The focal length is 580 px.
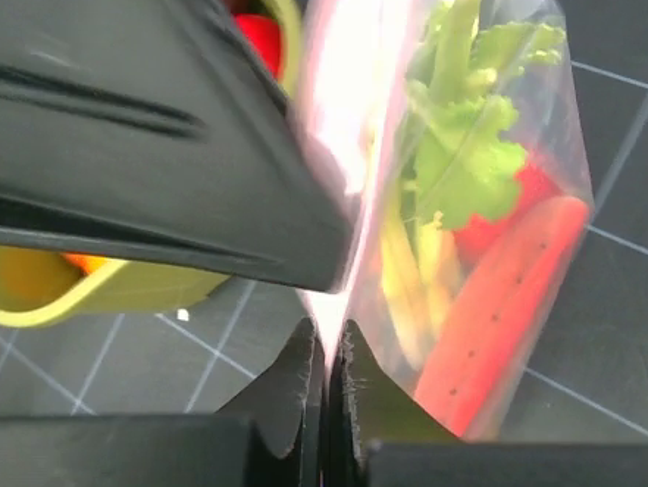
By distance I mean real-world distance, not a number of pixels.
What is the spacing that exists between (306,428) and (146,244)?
0.148 feet

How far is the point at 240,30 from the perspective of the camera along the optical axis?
0.311 feet

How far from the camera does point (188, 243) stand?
0.104m

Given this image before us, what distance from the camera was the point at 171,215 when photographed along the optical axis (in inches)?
4.04

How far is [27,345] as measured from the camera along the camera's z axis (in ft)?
1.821

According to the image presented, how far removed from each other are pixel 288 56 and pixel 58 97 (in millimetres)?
224

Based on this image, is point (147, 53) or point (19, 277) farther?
point (19, 277)

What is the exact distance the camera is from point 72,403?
52.4cm

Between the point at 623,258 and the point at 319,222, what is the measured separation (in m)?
0.345

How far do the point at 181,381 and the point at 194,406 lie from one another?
0.081 feet

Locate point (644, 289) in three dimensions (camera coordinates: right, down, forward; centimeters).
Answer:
(21.4, 3.0, 37.5)

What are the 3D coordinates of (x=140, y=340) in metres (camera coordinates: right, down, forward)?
(-0.162, 0.086, 0.510)

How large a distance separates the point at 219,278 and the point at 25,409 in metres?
0.250

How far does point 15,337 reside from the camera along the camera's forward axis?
56.2cm

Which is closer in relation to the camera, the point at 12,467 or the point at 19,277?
the point at 12,467

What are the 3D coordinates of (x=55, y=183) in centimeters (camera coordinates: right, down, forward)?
(-4.6, -1.0, 9.9)

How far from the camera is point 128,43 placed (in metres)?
0.094

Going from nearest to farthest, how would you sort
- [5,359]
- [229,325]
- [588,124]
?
[588,124]
[229,325]
[5,359]

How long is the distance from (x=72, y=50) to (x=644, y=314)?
38.4 centimetres

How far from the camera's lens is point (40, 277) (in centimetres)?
41.9

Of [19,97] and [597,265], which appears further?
[597,265]

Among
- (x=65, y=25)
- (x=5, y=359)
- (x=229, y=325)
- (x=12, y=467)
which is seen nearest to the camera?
(x=12, y=467)

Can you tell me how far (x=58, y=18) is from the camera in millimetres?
93
